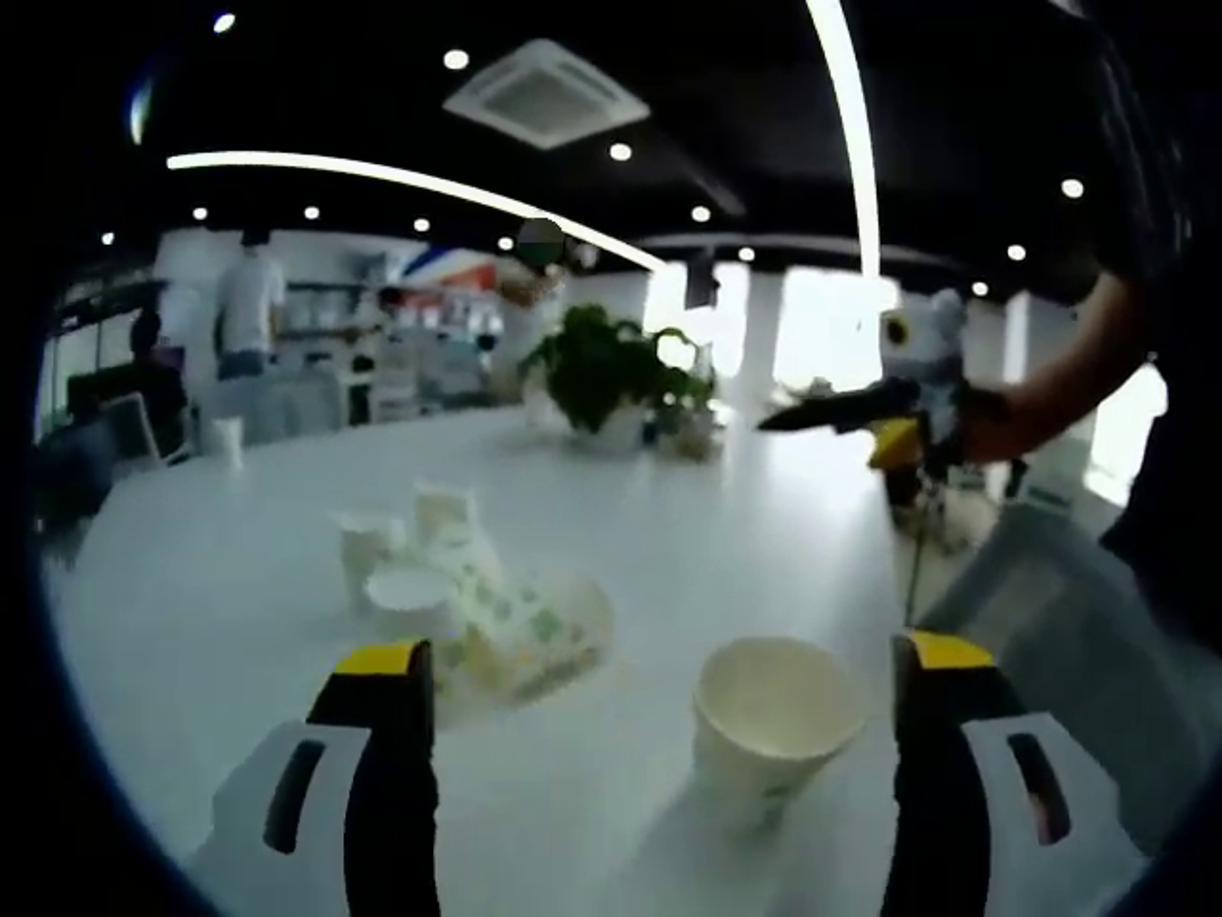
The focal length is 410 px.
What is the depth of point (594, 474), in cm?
67.7
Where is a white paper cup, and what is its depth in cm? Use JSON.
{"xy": [371, 539], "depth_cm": 23.0}
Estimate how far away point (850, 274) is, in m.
4.416
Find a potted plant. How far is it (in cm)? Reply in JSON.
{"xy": [608, 377], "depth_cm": 75.6}
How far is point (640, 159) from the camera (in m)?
2.937
